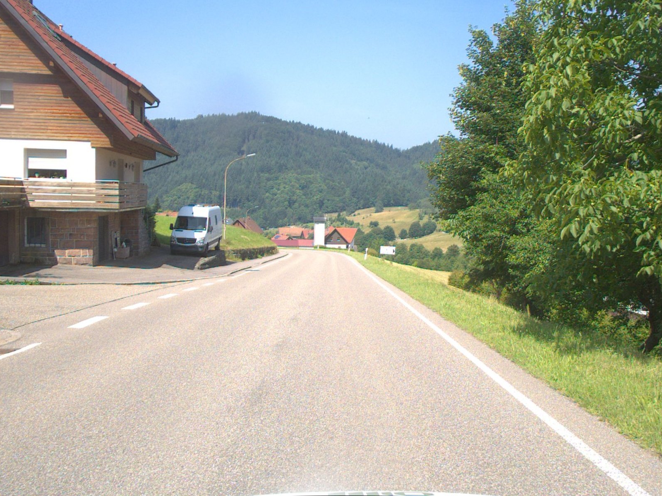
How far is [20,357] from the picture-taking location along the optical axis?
875cm

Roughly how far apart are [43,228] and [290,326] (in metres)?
20.0

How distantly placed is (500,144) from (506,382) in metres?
15.9

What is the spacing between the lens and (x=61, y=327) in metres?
11.3

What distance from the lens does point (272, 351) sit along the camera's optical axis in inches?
366

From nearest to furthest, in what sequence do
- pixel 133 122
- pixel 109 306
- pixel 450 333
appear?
pixel 450 333
pixel 109 306
pixel 133 122

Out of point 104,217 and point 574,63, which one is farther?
point 104,217

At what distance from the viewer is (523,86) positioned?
34.1 feet

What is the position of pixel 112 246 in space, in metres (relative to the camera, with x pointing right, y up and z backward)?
(-10.37, 0.04, -31.96)

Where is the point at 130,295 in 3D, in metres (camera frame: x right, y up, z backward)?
(-5.19, -1.18, -17.40)

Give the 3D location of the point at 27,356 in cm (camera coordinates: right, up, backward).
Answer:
(-396, -136, -881)

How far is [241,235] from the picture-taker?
6153cm

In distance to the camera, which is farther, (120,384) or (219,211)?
(219,211)

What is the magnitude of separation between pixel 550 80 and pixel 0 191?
867 inches

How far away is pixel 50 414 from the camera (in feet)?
19.5

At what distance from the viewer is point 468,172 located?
2328cm

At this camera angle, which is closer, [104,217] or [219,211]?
[104,217]

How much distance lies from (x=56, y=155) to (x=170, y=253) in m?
10.1

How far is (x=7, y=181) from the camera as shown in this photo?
25002 mm

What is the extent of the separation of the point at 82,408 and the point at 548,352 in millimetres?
5779

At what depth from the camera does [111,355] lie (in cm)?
893

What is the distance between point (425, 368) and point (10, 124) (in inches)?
949

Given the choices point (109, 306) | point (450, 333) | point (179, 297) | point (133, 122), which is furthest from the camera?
point (133, 122)
